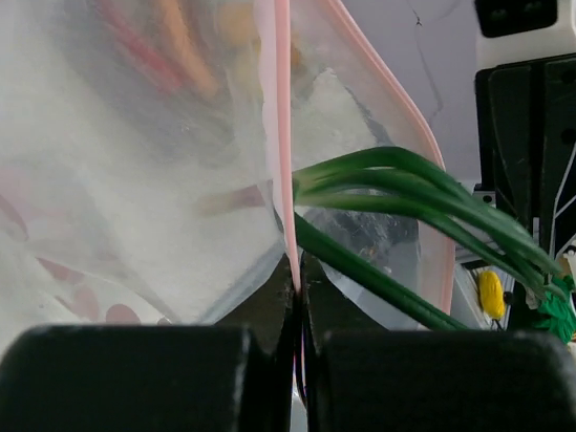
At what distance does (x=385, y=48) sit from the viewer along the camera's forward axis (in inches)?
31.32

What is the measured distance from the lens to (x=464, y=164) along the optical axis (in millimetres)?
835

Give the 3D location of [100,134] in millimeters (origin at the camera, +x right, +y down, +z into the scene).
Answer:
(-181, -79, 399)

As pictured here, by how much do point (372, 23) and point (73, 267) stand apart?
691 mm

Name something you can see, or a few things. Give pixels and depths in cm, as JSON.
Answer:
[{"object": "zip-top bag", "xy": [121, 160], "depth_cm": 40.9}]

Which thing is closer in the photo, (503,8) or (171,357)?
(171,357)

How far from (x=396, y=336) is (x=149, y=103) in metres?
0.447

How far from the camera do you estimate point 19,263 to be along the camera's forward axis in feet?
1.115

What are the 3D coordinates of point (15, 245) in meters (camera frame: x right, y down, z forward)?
(-0.223, 0.024, 0.341)

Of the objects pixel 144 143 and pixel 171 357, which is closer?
pixel 171 357

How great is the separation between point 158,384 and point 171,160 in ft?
1.414

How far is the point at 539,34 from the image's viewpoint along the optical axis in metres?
0.228

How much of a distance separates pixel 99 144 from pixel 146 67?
101mm

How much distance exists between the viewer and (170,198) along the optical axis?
44.0 cm

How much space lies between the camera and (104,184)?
393 millimetres

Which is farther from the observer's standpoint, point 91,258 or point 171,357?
point 91,258

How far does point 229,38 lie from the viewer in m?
0.446

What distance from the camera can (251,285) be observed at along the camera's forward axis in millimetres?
502
